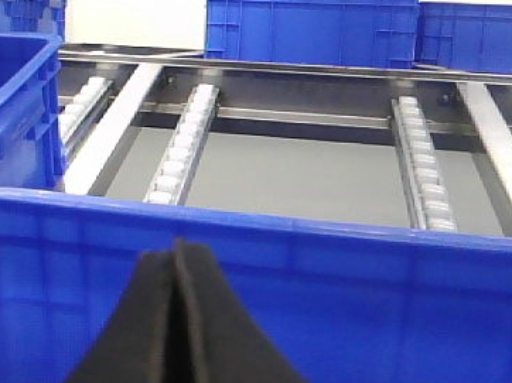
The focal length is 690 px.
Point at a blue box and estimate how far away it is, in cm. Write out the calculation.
Pixel: (350, 27)
Opposite edges: (206, 21), (417, 30)
Span in the image = sqrt((417 - 206)**2 + (30 - 21)**2) = 211 px
True span ~ 42.3 cm
Depth = focal length * true span / span in the image = 690 * 42.3 / 211 = 138.3 cm
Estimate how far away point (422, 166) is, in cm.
85.5
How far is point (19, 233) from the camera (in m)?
0.46
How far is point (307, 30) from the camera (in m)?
1.44
